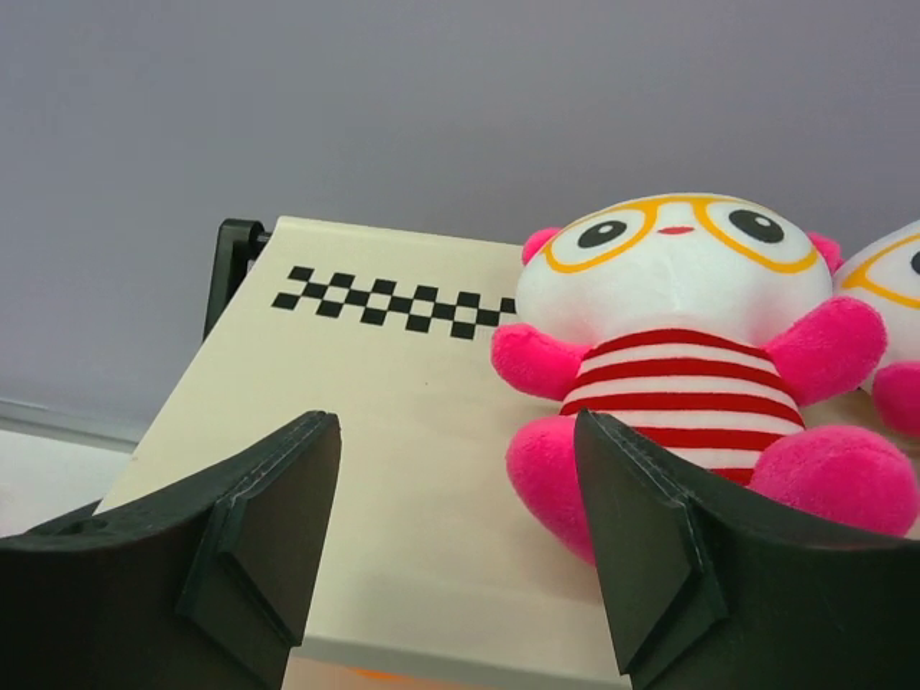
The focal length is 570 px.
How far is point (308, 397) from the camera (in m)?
0.264
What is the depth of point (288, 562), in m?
0.105
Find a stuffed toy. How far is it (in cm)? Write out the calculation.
Position in the image: (682, 315)
Edge pixels: (516, 388), (879, 356)
Apparent span = √((879 - 516)² + (388 - 356)²) = 364 px
Real span ≈ 12.6 cm
Distance from the camera = focal length × real span / apparent span = 570 × 12.6 / 364 = 19.7 cm
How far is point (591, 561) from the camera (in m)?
0.186
